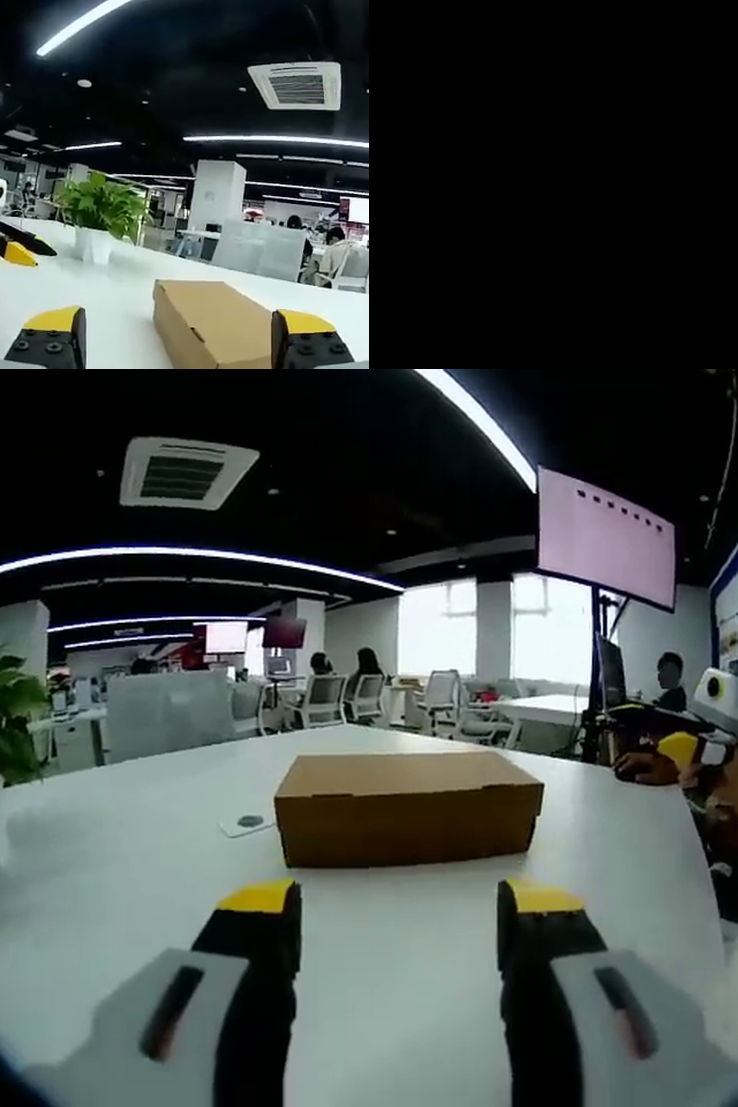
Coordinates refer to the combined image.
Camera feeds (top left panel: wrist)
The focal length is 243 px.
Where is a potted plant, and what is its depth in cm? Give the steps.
Pixel: (103, 219)
Edge pixels: (75, 226), (145, 201)
Apparent size = sqrt((145 - 75)^2 + (226 - 201)^2) = 74 px
Real size: about 27.2 cm
Distance = focal length * real size / apparent size = 243 * 27.2 / 74 = 89.3 cm
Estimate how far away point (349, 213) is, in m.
2.656
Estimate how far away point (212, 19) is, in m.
1.733
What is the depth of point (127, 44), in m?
2.252
